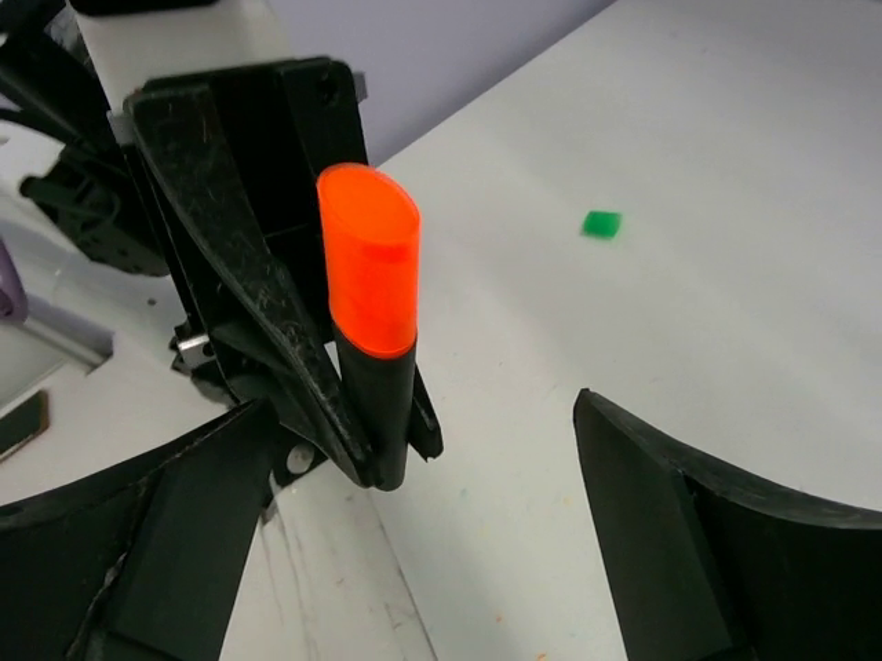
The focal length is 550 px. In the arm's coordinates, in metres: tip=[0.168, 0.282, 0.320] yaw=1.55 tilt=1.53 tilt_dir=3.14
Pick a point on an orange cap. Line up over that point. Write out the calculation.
Orange cap: at (374, 317)
Spot straight below the gripper: (424, 404)
Error right in the image ≈ 0.005 m (measured parallel to the ground, though from here the point appears left of the landing spot)
Error up in the image ≈ 0.000 m
Image right, in the arm's axes = (cos(yaw), sin(yaw)) = (cos(1.55), sin(1.55)) = (0.021, 1.000)
Image up, in the arm's axes = (-sin(yaw), cos(yaw)) = (-1.000, 0.021)
Move = error right * image right + error up * image up = 0.005 * (0.021, 1.000) + 0.000 * (-1.000, 0.021) = (0.000, 0.005) m
Goal = tip + move = (0.168, 0.282) + (0.000, 0.005) = (0.168, 0.287) m
Length of the move = sqrt(0.000^2 + 0.005^2) = 0.005 m
Lined up before the move (within 0.02 m)? 0.005 < 0.02, so yes
